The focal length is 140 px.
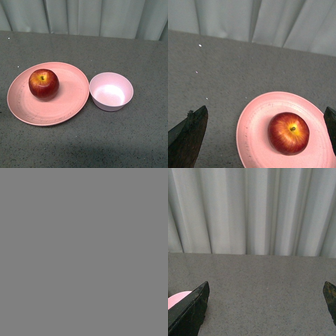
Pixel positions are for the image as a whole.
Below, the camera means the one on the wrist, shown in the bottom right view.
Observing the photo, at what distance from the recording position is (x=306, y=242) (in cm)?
69.8

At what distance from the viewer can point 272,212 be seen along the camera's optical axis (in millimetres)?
634

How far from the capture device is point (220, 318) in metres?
0.396

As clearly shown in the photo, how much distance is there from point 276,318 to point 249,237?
40.3cm

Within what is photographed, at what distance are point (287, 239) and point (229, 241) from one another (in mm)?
281

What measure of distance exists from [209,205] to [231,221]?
0.380 feet

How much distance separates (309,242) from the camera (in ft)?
2.270

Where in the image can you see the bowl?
(173, 302)

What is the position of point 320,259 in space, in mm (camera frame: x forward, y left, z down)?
(676, -332, 35)

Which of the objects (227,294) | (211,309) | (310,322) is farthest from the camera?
(227,294)

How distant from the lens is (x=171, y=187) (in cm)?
56.0

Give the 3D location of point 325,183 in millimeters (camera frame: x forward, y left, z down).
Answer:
(549, -289, -270)

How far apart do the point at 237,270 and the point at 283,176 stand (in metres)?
0.428

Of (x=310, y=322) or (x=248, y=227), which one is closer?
(x=310, y=322)

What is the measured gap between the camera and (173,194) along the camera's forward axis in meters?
0.573

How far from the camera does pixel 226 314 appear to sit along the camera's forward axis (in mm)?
408

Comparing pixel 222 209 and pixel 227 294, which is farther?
pixel 222 209

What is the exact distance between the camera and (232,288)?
50.0 cm
